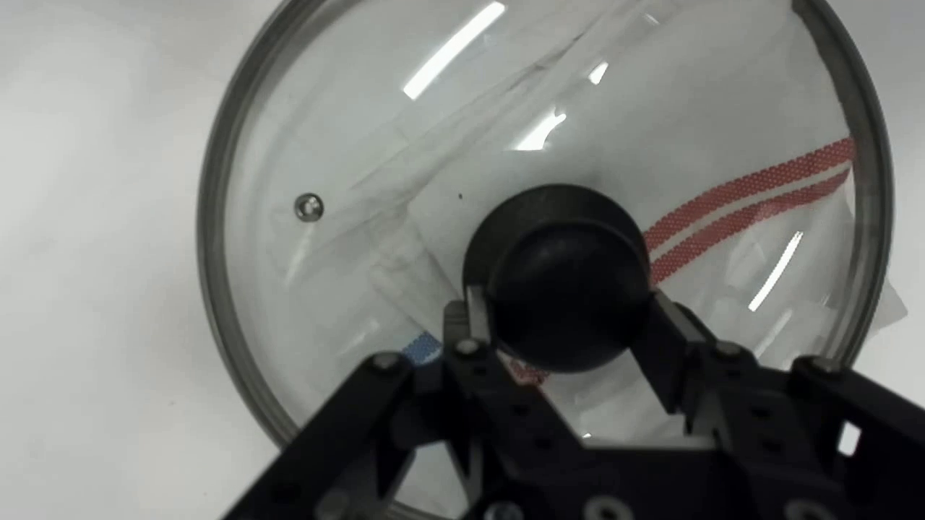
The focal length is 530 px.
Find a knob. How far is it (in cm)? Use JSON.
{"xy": [566, 289], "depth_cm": 15.6}
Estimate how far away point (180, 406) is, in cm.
23.5
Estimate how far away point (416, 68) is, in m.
0.209
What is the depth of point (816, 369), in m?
0.119
